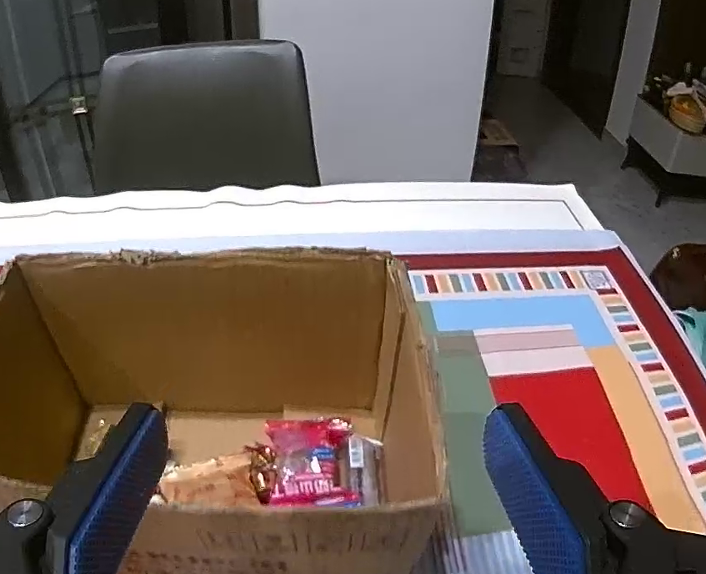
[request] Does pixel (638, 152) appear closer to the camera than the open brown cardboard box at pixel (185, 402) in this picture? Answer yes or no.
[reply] No
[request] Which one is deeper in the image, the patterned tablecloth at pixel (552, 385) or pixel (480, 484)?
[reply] The patterned tablecloth at pixel (552, 385), by depth.
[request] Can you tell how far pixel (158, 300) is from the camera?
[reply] Approximately 28.5 centimeters.
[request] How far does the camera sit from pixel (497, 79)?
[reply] It's 314.6 centimeters away.
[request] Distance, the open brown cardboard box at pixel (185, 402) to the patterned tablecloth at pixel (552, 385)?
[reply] My estimate is 28.5 centimeters.
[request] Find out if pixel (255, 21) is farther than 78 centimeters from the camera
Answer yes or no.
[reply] Yes
